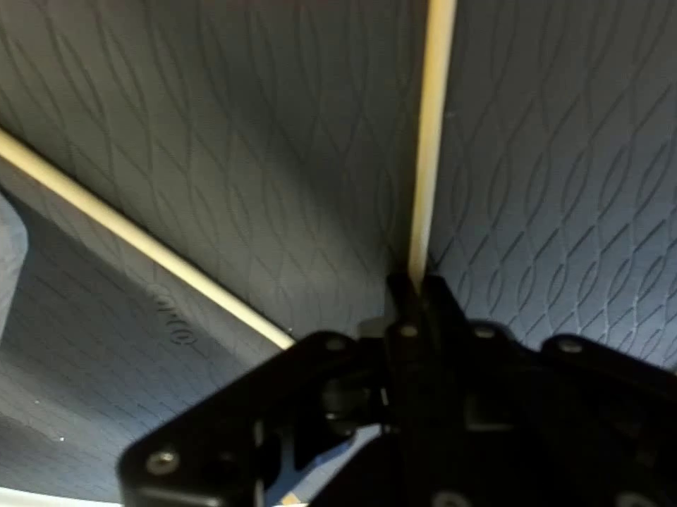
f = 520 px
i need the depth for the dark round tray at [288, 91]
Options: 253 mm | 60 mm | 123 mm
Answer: 123 mm
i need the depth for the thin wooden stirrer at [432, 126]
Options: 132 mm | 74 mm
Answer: 132 mm
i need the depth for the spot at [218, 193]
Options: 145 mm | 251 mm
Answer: 145 mm
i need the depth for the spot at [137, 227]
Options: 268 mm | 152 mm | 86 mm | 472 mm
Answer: 152 mm
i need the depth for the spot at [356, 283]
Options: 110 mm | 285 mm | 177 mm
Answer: 177 mm
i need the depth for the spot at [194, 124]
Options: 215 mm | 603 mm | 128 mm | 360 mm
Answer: 128 mm
